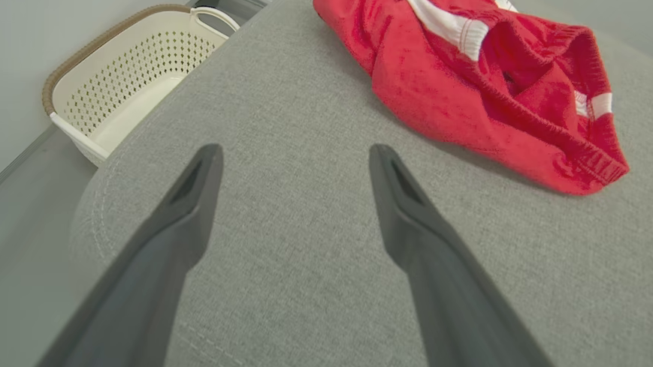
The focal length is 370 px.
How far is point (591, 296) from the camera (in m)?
0.218
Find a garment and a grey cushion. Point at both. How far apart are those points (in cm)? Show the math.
Garment: pixel (486, 73), depth ≈ 26.9 cm
Grey cushion: pixel (627, 266), depth ≈ 22.9 cm
Difference across the image ≈ 15.1 cm
Depth difference = 26.9 - 22.9 = 4.0 cm
Distance = √(difference across the image² + depth difference²) = √(15.1² + 4.0²) = 15.6 cm
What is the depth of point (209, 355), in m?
0.204
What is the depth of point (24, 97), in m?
0.482
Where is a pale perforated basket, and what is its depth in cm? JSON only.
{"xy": [119, 75], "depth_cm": 62.0}
